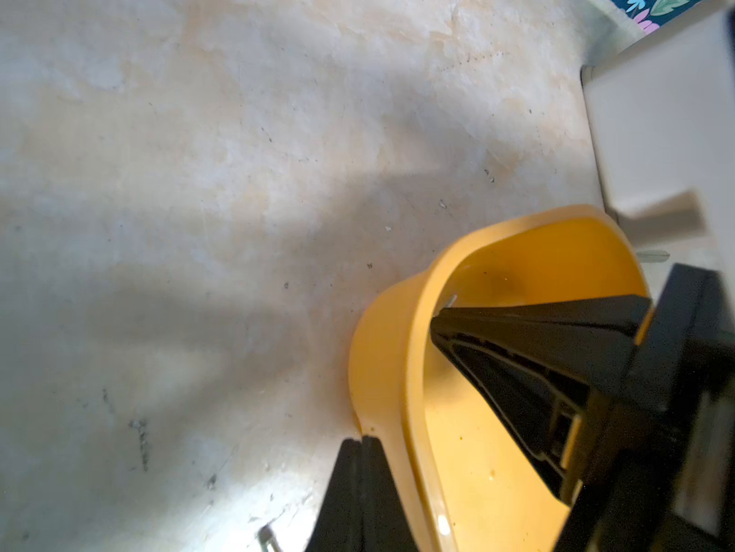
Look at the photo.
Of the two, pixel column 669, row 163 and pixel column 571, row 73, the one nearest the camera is pixel column 669, row 163.
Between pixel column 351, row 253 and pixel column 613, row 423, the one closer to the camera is pixel column 613, row 423.
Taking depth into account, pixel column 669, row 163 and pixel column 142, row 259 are 38 cm apart.
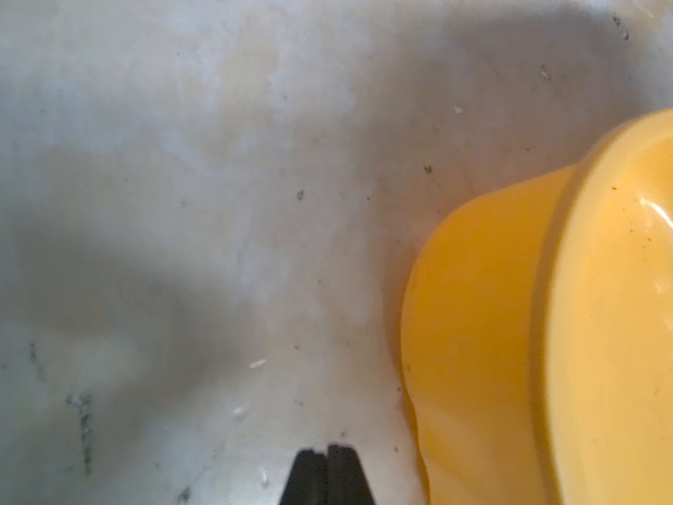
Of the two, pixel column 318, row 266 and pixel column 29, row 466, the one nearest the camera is pixel column 29, row 466.
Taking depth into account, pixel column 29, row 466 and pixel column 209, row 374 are 4 cm apart.
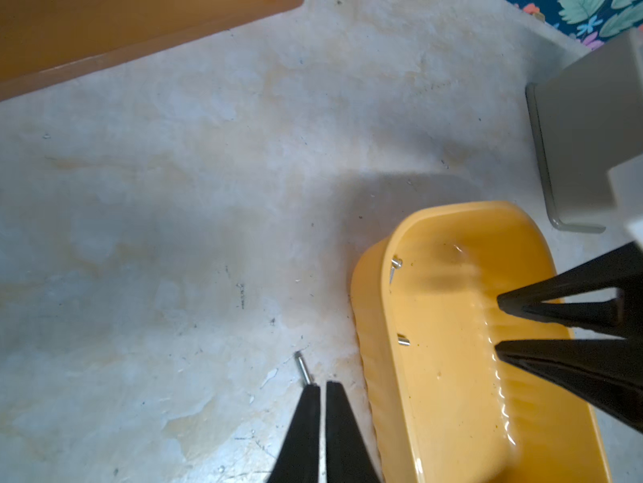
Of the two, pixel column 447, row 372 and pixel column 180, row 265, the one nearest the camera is pixel column 180, row 265.
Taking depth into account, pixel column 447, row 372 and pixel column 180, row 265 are 22 cm apart.
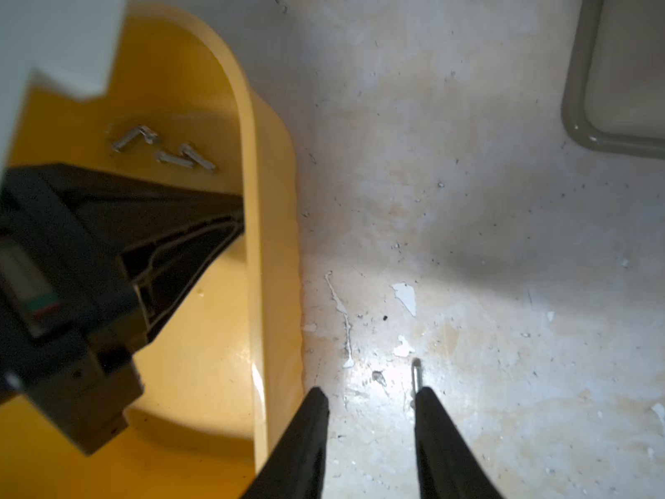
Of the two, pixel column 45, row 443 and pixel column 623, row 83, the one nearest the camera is pixel column 623, row 83.
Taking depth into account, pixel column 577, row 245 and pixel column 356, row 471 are 18 cm apart.
